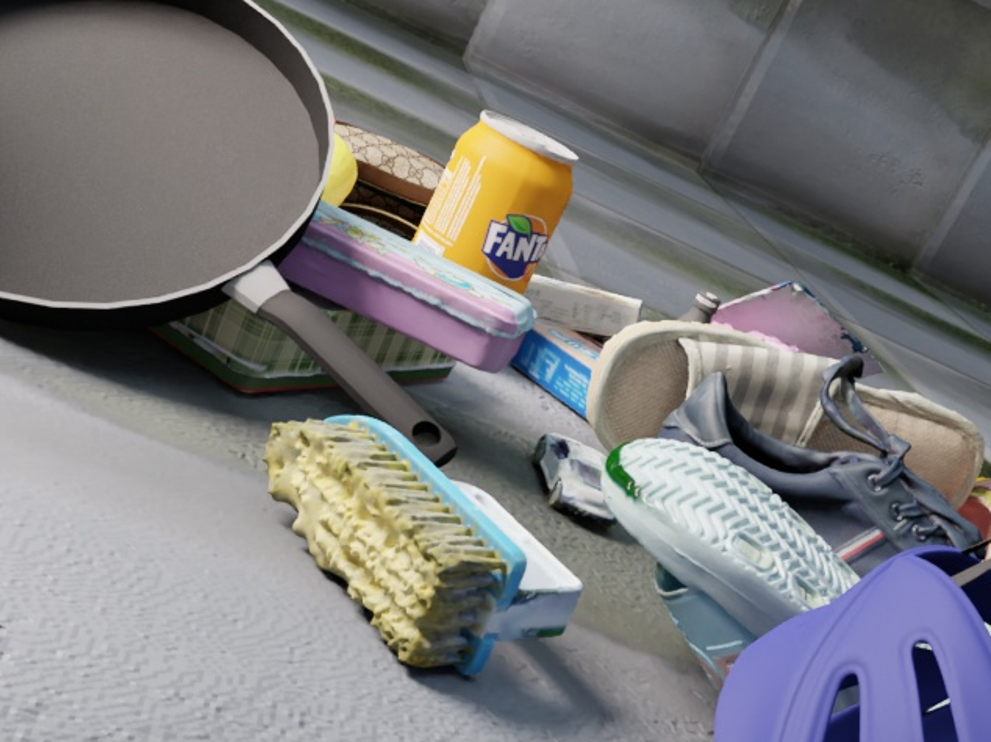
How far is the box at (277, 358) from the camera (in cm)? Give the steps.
Edges: (155, 329), (455, 364)
Physical span across the view ≈ 16.5 cm
Span in the image = √((455 − 155)² + (364 − 329)²) = 302 px
Focal length ≈ 1430 px
Depth = focal length × physical span ÷ span in the image = 1430 × 16.5 ÷ 302 = 78.1 cm
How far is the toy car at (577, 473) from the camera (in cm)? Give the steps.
Edges: (539, 438), (613, 521)
Physical span across the view ≈ 6.1 cm
Span in the image = √((613 − 539)² + (521 − 438)²) = 111 px
Depth = focal length × physical span ÷ span in the image = 1430 × 6.1 ÷ 111 = 78.6 cm
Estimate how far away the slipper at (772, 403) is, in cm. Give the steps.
Edges: (591, 375), (984, 443)
Physical span across the view ≈ 24.4 cm
Span in the image = √((984 − 591)² + (443 − 375)²) = 399 px
Depth = focal length × physical span ÷ span in the image = 1430 × 24.4 ÷ 399 = 87.4 cm
